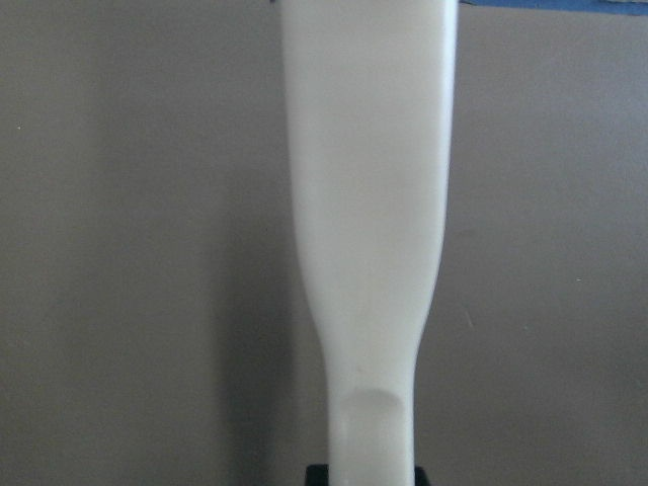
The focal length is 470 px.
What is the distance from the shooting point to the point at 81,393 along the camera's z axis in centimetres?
34.4

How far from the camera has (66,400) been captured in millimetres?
343

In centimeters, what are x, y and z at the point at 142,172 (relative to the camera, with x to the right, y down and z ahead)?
(-13.0, -4.9, 33.2)

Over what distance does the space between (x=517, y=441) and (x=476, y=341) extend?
0.090 m

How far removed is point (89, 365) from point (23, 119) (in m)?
0.179

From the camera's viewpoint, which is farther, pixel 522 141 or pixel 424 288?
pixel 522 141

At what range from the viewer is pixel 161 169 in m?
0.333

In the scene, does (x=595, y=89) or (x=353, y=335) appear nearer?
(x=353, y=335)

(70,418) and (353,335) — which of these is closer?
(353,335)

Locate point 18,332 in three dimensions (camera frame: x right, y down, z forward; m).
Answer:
(-0.221, 0.066, 0.336)

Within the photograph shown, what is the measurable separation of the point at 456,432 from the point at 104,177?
1.071 feet

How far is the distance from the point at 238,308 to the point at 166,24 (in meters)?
0.206

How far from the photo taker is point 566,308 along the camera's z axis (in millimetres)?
367

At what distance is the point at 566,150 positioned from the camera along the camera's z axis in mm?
354

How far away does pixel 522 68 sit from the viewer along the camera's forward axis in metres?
0.346

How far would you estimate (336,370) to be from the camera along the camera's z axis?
161mm

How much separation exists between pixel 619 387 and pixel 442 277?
0.173 metres

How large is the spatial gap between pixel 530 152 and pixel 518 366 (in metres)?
0.166

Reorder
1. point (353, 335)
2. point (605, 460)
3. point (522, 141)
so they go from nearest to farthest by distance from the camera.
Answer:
point (353, 335), point (522, 141), point (605, 460)

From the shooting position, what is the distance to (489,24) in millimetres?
341

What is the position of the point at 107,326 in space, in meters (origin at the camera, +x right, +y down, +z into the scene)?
(-0.158, 0.062, 0.341)

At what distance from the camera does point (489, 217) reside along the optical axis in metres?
0.355

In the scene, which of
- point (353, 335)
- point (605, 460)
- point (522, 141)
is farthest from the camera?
point (605, 460)
